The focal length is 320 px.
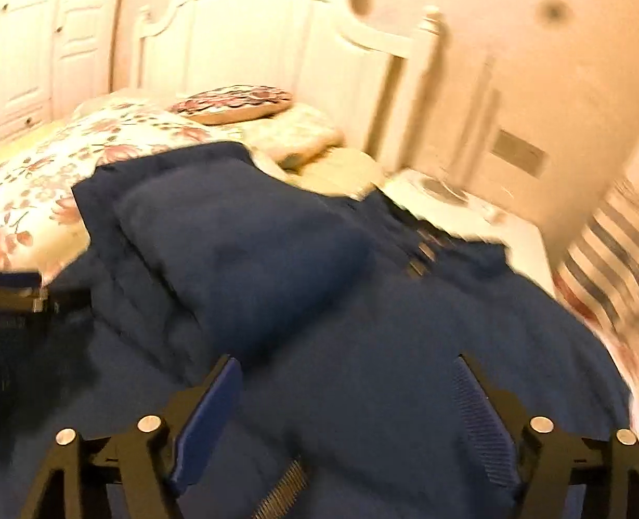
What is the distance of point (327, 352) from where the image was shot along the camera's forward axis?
178 mm

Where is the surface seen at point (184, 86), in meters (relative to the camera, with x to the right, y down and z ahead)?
(-0.660, -0.833, 1.283)

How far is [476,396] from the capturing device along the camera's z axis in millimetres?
82

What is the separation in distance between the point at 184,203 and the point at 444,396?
201 mm

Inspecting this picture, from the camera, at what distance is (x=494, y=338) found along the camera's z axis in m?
0.224

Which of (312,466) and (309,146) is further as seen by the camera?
(309,146)

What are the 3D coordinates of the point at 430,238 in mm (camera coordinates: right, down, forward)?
(123, -24, 342)

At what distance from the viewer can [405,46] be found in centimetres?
80.8

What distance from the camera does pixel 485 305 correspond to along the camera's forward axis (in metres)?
0.266

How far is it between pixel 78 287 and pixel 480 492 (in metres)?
0.291

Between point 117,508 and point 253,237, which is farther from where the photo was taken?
point 253,237

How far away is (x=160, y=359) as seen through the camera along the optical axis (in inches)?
6.84

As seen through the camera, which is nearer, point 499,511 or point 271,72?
point 499,511

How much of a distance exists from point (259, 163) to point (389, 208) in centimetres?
20.8

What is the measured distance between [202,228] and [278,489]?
0.509 ft

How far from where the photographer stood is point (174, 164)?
0.238 m

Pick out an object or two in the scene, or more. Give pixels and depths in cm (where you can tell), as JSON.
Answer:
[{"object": "white headboard", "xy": [265, 38], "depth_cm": 100.2}, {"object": "jacket", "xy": [343, 323], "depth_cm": 19.5}, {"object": "striped cloth", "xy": [629, 256]}]

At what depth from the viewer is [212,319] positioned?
170 mm
